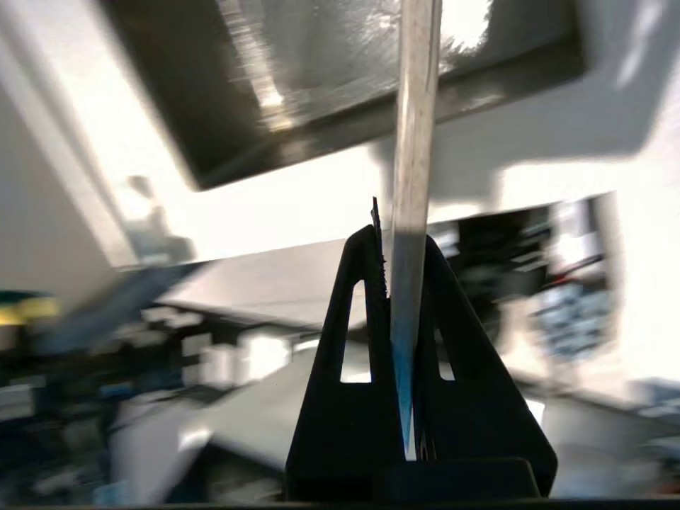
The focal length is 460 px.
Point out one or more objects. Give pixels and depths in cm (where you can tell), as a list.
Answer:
- cutting board (415, 127)
- sink (316, 78): 71.2 cm

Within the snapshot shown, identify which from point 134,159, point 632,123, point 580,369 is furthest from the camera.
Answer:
point 134,159

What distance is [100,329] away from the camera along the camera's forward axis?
2.392 ft

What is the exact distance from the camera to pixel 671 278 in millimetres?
403

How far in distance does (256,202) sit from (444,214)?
0.790 feet

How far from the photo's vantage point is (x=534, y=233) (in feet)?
1.46

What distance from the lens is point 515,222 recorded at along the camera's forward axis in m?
0.45

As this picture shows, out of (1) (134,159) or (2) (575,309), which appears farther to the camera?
(1) (134,159)

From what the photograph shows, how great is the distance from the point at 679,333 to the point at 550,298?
11.8 cm

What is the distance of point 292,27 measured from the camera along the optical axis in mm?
710

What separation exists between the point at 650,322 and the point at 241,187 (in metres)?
0.48

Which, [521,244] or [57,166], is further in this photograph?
[57,166]

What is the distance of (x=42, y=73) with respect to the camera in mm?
672

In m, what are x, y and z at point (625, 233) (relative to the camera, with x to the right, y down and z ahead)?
(0.258, -0.020, 0.403)

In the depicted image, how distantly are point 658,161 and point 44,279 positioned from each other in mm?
803

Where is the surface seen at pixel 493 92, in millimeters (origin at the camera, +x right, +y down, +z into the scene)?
(140, -149, 412)

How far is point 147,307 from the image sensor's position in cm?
78.1

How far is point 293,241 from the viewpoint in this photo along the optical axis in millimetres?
576
